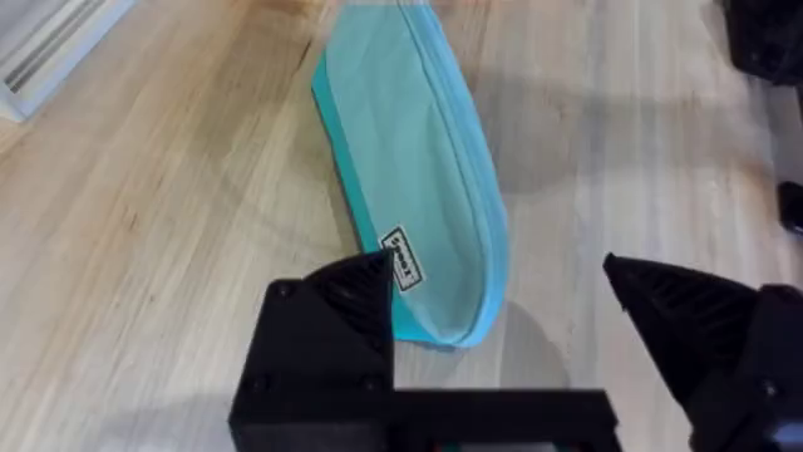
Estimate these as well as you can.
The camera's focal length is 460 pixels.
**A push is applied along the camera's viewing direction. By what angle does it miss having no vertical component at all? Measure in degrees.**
64

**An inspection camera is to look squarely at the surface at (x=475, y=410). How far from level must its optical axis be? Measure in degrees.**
46

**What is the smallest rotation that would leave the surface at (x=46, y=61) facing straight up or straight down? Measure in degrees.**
18

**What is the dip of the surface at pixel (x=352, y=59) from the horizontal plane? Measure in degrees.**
72

